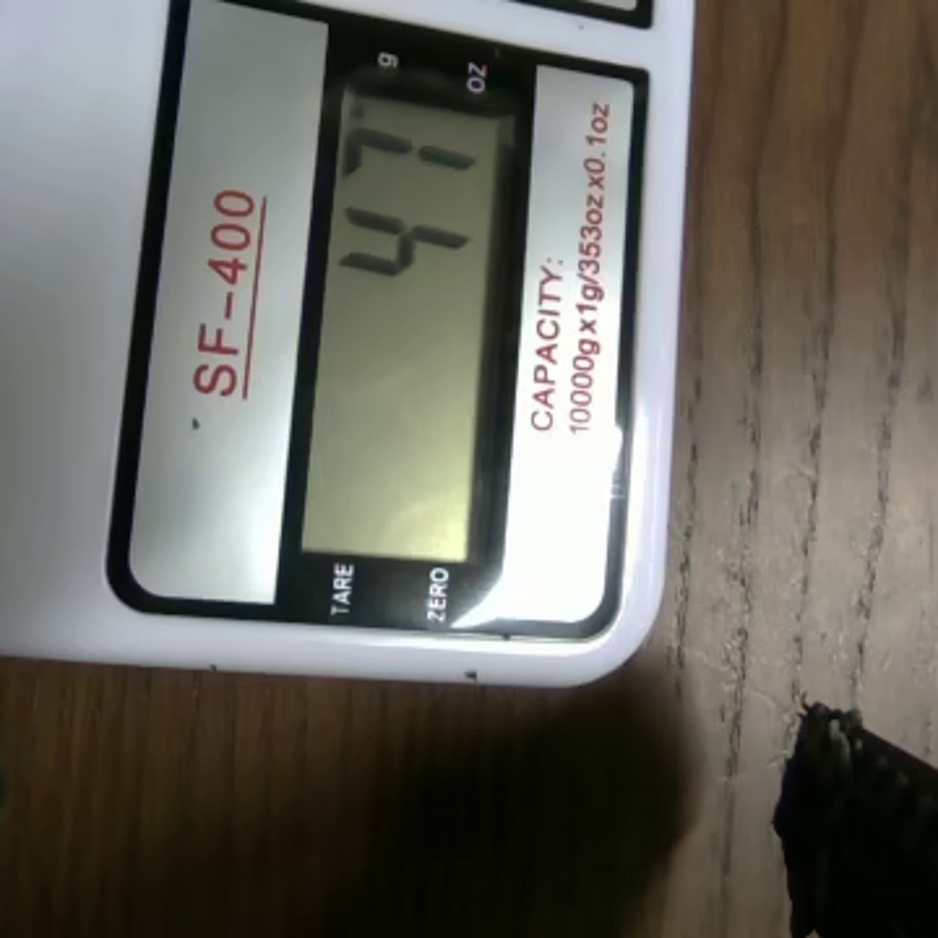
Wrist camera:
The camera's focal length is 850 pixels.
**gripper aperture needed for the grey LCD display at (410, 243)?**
0.018 metres.

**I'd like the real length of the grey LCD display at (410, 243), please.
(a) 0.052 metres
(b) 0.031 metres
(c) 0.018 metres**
a

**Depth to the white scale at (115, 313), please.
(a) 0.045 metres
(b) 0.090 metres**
b

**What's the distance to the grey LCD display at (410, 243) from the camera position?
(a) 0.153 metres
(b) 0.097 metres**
b

